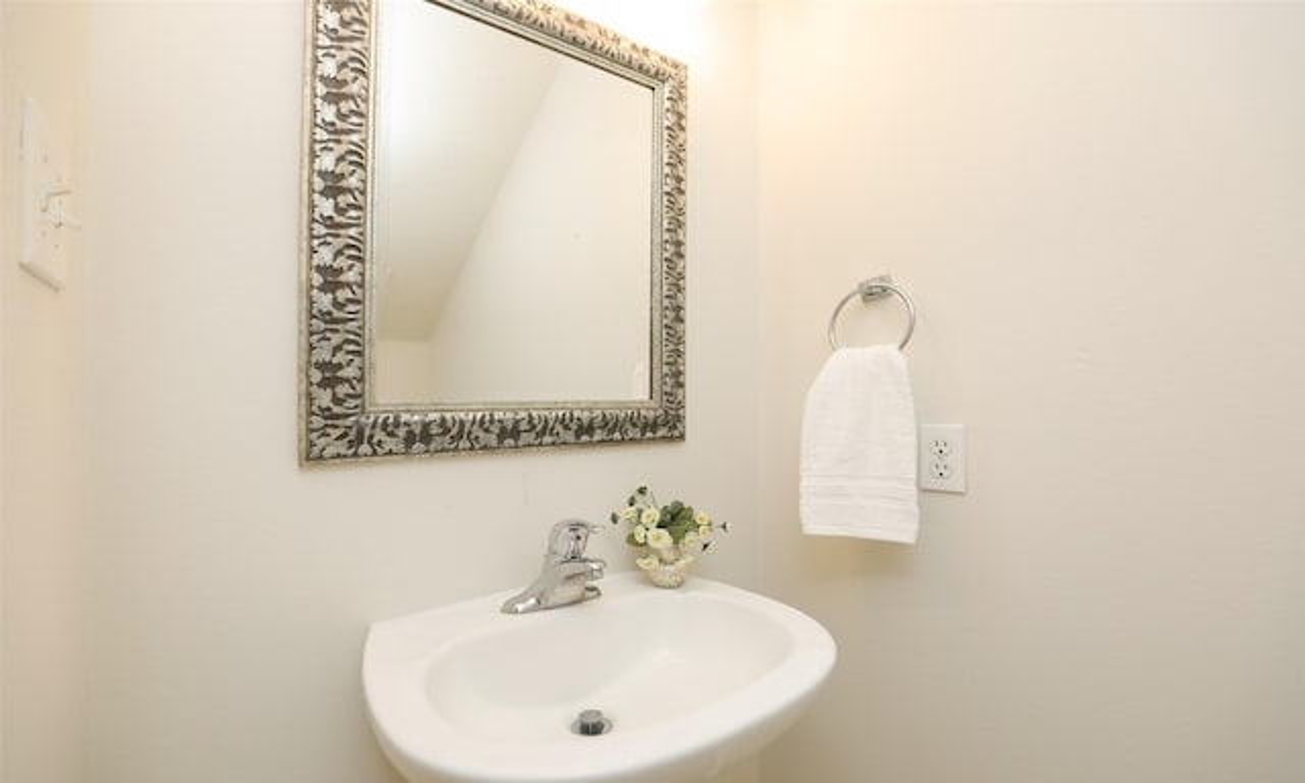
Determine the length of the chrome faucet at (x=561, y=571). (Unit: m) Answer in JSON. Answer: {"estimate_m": 0.141}
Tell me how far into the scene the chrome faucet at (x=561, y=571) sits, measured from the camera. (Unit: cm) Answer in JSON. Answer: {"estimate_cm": 82.0}
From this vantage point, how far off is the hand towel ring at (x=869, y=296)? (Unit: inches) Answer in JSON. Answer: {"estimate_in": 38.3}
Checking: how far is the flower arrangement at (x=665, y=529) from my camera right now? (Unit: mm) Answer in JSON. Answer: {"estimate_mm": 914}
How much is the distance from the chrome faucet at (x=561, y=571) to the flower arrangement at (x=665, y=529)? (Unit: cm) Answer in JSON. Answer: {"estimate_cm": 16.5}
